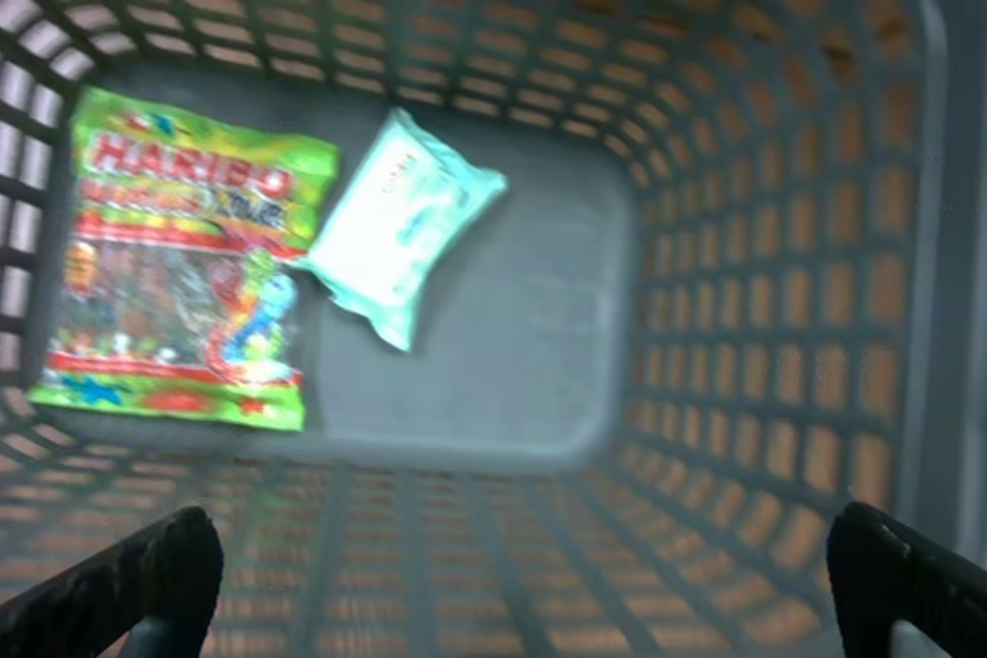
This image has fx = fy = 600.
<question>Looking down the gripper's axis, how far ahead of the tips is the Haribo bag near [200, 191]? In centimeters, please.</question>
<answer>26.2</answer>
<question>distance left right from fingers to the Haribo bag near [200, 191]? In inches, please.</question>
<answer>7.3 left</answer>
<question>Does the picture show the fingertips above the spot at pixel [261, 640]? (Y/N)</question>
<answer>Y</answer>
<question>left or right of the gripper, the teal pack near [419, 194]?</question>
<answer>left</answer>
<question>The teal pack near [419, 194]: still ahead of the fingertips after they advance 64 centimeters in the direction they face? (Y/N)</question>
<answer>N</answer>
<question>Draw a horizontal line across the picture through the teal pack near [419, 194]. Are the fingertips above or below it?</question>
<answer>below</answer>
